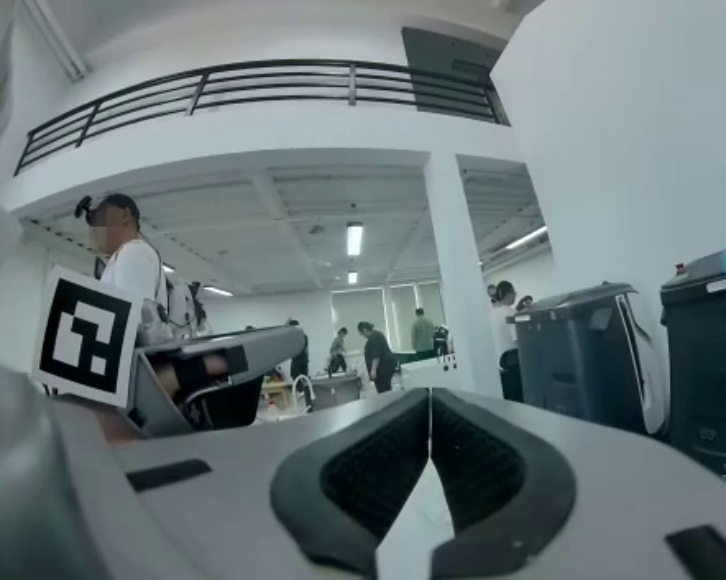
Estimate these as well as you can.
Do you think pixel (383,63) or pixel (549,326) is closer to the camera? pixel (549,326)
So how far away from us is pixel (478,56) in this picture? (in feet) 11.6 feet
How far away from the viewer does pixel (301,235) sit? (in feet) 12.5 feet
